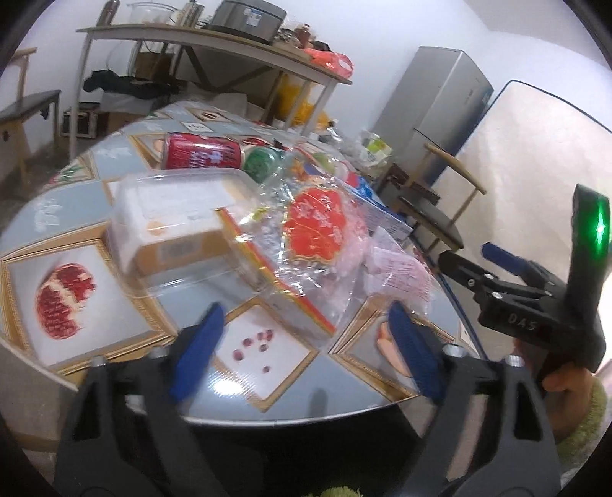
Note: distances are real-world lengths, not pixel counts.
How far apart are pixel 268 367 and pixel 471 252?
5.438ft

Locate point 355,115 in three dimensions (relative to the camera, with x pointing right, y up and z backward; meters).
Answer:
(0.461, 1.228, -1.989)

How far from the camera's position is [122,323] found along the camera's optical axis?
11.0 centimetres

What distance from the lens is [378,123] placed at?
6.591 feet

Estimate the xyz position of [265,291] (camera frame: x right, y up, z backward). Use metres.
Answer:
(-0.034, -0.040, -0.189)

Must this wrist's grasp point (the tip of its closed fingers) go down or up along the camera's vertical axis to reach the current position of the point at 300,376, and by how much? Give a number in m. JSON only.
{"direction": "down", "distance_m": 0.057}

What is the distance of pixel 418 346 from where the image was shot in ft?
0.260

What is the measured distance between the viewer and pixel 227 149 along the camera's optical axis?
0.233 metres

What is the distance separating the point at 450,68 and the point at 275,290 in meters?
2.069

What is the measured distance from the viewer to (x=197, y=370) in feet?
0.246

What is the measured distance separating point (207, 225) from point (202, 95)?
1315 mm

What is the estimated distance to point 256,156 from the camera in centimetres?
25.6

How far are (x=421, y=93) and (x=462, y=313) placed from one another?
5.671 ft

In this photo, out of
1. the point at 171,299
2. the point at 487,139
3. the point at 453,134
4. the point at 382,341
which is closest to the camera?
the point at 171,299

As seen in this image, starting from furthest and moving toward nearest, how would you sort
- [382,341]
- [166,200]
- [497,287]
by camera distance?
1. [382,341]
2. [166,200]
3. [497,287]

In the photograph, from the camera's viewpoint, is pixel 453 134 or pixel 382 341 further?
pixel 453 134

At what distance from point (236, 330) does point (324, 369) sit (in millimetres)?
70

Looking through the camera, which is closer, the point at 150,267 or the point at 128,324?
the point at 128,324

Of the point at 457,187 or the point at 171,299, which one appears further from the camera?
the point at 457,187

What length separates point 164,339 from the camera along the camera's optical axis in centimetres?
12.0

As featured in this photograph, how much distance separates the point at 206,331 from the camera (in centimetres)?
8.8

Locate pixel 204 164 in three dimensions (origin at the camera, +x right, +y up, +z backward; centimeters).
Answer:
(-10.6, 8.2, -21.8)

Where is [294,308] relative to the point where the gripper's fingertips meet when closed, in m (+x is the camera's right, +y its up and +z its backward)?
(-0.009, -0.013, -0.038)

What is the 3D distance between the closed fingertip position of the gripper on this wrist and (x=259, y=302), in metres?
0.061

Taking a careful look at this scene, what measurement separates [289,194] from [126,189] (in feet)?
0.476

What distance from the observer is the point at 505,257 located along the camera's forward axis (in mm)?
184

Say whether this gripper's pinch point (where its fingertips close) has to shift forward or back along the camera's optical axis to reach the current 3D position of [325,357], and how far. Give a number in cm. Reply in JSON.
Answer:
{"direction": "forward", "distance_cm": 3.3}
